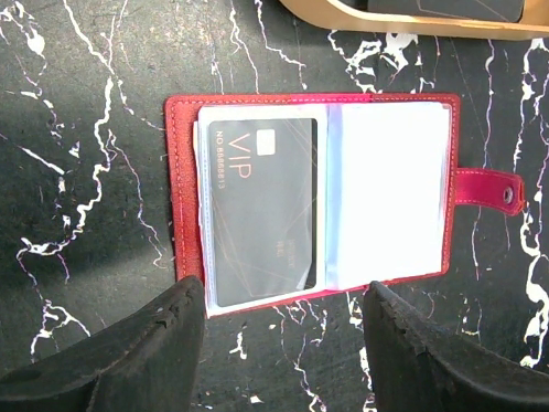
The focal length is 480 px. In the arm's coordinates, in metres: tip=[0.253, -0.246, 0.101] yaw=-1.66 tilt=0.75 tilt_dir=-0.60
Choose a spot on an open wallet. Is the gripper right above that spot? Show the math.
Open wallet: pixel (182, 181)
Where the gripper would land: (215, 234)
Error right in the picture: about -0.012 m
Error up in the picture: about 0.023 m
Picture right, in the arm's axes = (cos(yaw), sin(yaw)) = (cos(-1.66), sin(-1.66)) = (-0.089, -0.996)
Picture up, in the arm's axes = (-sin(yaw), cos(yaw)) = (0.996, -0.089)
Move = error right * picture right + error up * picture up = -0.012 * (-0.089, -0.996) + 0.023 * (0.996, -0.089) = (0.024, 0.010) m
Target = tip + move = (0.253, -0.246) + (0.024, 0.010) = (0.277, -0.236) m
Length of the move = sqrt(0.024^2 + 0.010^2) = 0.026 m
Lined up (within 0.02 m)? 0.026 >= 0.02, so no
